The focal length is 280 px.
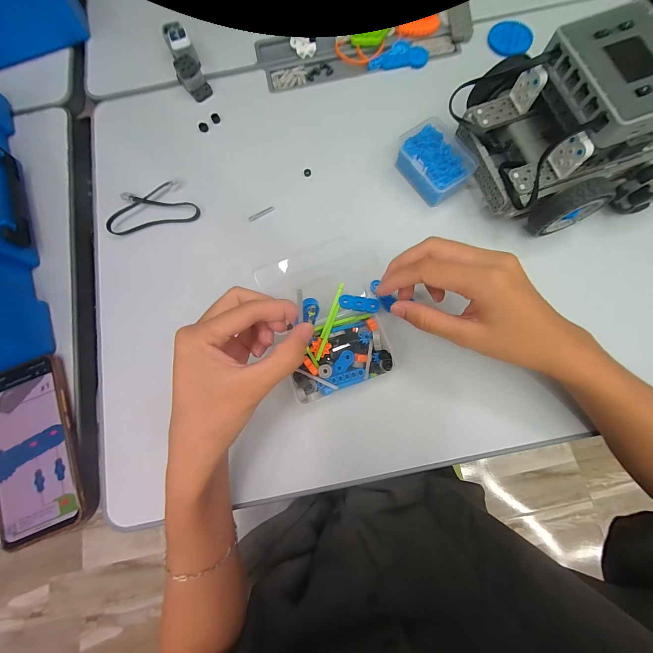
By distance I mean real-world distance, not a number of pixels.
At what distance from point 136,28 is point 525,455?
126.6 centimetres

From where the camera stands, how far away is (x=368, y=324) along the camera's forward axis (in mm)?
268

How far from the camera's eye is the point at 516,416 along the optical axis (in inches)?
10.18

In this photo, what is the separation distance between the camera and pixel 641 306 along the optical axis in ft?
1.277

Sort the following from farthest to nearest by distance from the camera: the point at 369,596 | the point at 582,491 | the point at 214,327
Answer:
the point at 582,491
the point at 369,596
the point at 214,327

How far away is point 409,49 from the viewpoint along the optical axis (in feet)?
1.118

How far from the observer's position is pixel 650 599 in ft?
0.668

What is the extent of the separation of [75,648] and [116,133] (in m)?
1.215

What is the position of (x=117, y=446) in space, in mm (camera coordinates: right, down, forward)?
(-206, 118, 275)

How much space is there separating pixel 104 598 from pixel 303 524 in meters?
0.856

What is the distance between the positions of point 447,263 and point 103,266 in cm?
34.3

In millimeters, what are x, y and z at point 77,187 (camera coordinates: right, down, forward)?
(-296, -165, 333)

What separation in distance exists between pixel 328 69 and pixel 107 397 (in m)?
0.457

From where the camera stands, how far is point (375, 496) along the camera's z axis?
0.366 metres

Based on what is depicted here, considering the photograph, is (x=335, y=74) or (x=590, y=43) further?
(x=335, y=74)

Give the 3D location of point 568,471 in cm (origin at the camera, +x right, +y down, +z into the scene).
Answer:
(68.7, 41.2, 79.6)

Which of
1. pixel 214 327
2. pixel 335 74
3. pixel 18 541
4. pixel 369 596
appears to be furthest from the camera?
pixel 335 74

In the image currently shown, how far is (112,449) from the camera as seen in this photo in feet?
0.893

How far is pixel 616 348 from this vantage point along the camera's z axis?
0.422 metres

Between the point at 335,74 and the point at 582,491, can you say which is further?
the point at 582,491

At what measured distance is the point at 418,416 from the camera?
0.875 ft

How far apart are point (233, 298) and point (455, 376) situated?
0.213m

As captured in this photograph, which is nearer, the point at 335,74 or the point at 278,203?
the point at 278,203
